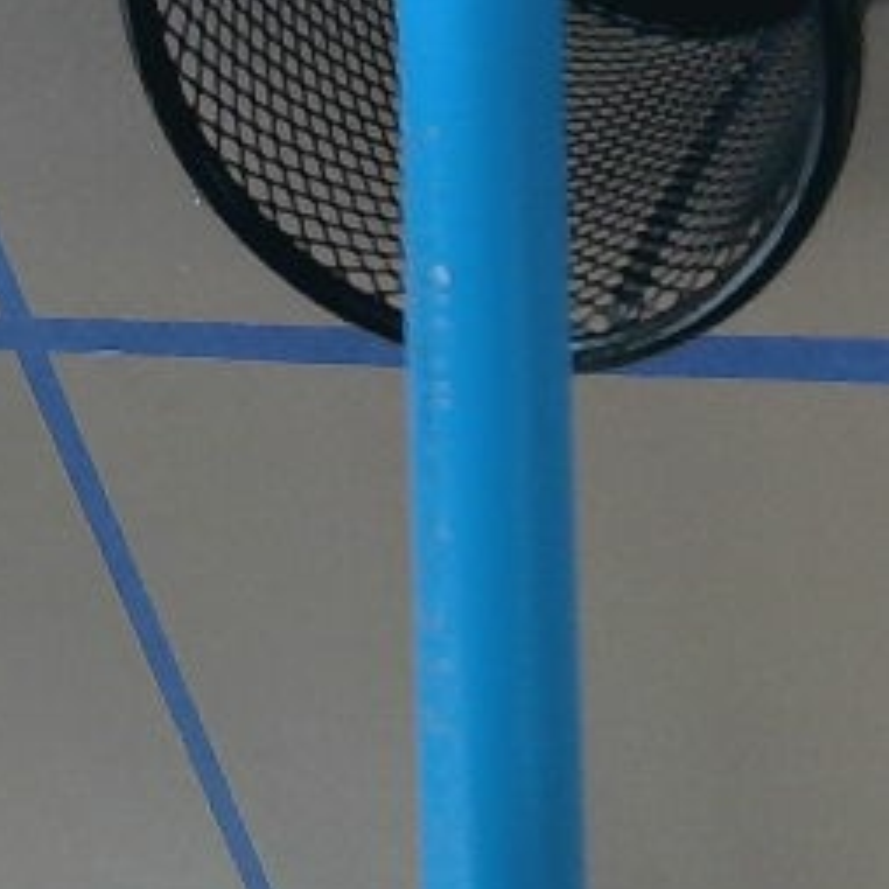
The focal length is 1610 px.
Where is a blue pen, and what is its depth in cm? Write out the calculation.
Position in the image: (495, 509)
Edge pixels: (415, 565), (576, 560)
Size in pixels = √((576 - 415)² + (565 - 560)²) = 161 px
True size ≈ 1.4 cm
Depth = focal length · true size / size in pixels = 1610 · 1.4 / 161 = 14.0 cm
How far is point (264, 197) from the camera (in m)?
0.220
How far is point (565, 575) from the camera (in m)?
0.140
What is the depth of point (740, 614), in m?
0.358
